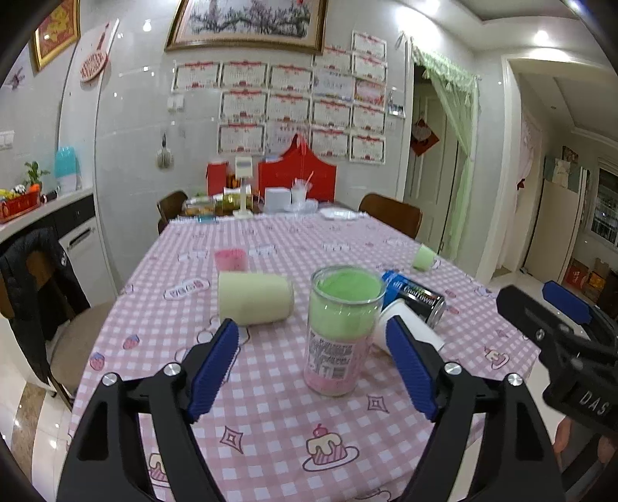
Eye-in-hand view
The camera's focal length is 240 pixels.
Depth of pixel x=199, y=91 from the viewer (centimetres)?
approximately 99.3 centimetres

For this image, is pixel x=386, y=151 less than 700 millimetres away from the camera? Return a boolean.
false

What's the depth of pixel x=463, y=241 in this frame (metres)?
approximately 2.115 metres

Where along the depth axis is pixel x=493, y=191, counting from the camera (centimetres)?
approximately 168.8 centimetres

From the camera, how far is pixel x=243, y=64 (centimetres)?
approximately 99.9 centimetres

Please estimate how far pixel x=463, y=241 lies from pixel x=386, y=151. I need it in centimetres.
approximately 134.9 centimetres

